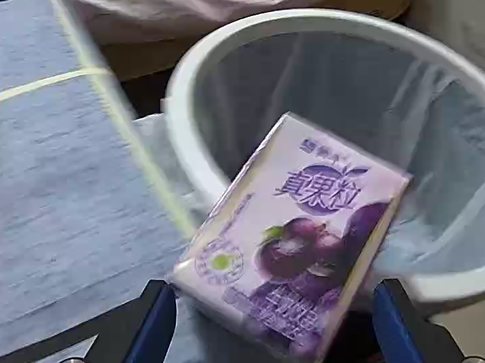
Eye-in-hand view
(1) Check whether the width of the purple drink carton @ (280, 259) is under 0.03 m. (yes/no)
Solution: No
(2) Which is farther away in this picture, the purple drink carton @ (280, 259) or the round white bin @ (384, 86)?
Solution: The round white bin
